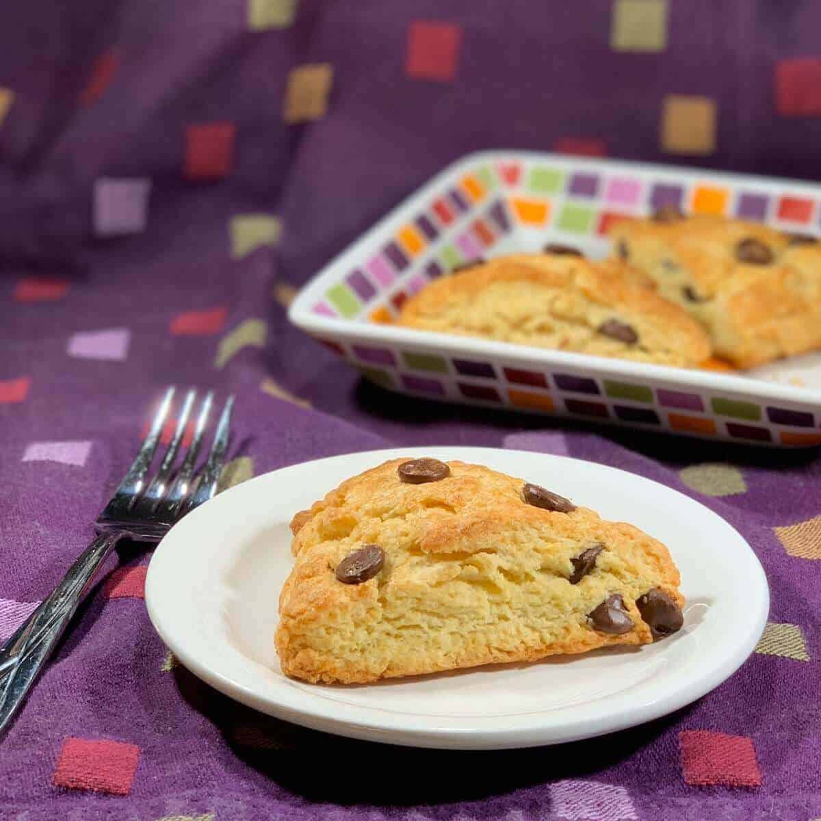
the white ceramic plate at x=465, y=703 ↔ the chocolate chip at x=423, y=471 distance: 7 cm
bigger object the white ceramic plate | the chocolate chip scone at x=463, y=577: The white ceramic plate
